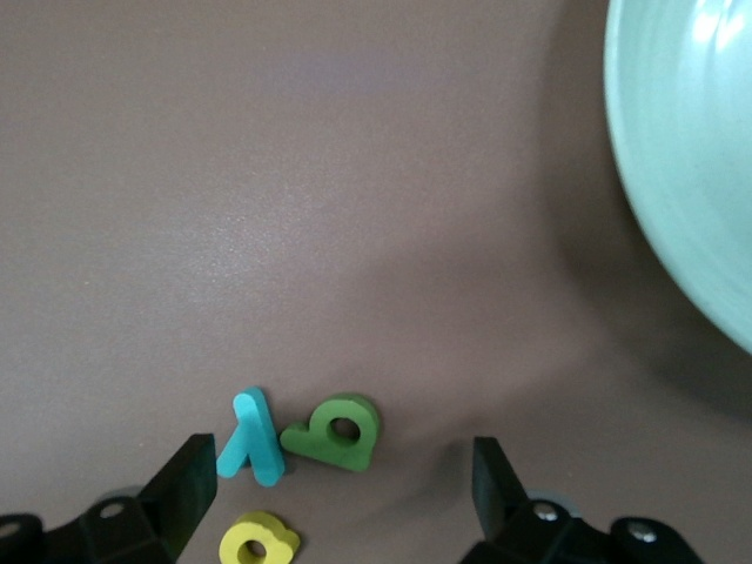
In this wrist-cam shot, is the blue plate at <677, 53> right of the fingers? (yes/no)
Yes.
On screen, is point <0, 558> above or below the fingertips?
Below.
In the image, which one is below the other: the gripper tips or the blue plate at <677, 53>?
The gripper tips.
